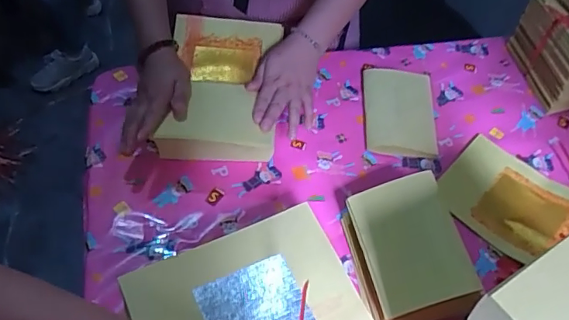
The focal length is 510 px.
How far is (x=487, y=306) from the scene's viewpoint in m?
0.342

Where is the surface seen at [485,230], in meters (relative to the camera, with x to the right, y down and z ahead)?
(0.285, 0.099, 0.715)

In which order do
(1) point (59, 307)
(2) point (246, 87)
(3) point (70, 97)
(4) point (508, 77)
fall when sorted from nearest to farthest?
(1) point (59, 307) < (2) point (246, 87) < (4) point (508, 77) < (3) point (70, 97)

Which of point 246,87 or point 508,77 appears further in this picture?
point 508,77

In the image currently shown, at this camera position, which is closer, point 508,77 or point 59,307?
point 59,307

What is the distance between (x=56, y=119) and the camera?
1.587 m

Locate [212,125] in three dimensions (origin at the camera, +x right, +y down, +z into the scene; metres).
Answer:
(-0.097, -0.046, 0.673)

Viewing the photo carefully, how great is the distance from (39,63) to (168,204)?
1.289 meters

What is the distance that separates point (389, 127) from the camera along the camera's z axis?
78.5cm

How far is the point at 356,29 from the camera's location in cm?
95.9

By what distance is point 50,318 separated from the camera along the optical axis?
1.215ft

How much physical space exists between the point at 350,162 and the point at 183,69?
0.281m

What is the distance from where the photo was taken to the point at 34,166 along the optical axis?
1.576 m

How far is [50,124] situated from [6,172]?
19.8cm

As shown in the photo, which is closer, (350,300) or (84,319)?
(84,319)

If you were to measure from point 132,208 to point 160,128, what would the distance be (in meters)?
0.126

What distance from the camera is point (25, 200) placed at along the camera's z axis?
1595 millimetres

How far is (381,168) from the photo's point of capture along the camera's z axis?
76.2cm

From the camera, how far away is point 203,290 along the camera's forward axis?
20.98 inches

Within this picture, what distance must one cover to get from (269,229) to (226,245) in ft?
0.170

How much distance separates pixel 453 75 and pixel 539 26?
15.1cm

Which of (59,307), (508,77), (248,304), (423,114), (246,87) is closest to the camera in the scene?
(59,307)

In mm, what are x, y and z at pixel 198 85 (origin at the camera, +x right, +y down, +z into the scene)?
(-123, -107, 727)
